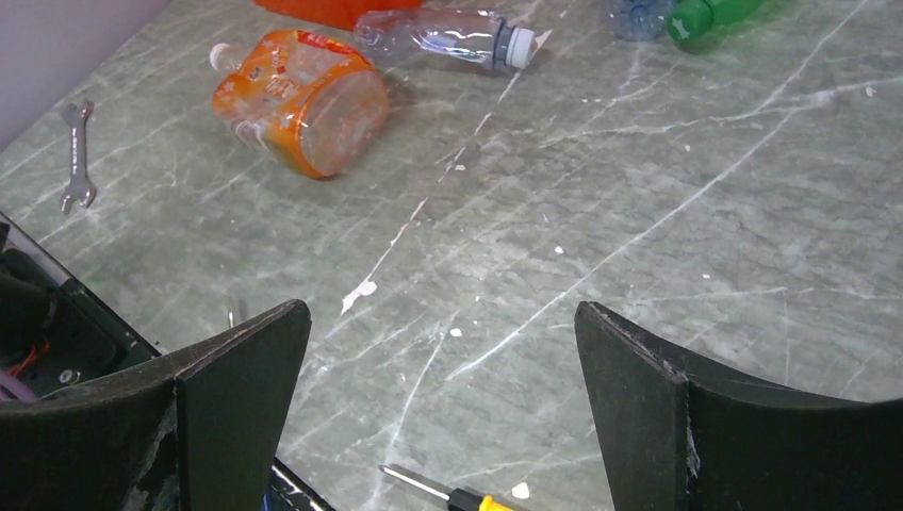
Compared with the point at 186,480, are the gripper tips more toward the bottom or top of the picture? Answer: top
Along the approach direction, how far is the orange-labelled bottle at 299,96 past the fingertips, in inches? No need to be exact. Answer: roughly 10in
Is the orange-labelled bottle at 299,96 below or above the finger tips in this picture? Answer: above
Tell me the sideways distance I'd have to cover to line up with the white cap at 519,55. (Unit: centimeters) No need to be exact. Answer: 6cm to the right
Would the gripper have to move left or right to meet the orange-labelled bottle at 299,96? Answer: left
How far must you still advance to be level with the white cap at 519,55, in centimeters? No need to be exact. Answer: roughly 30cm
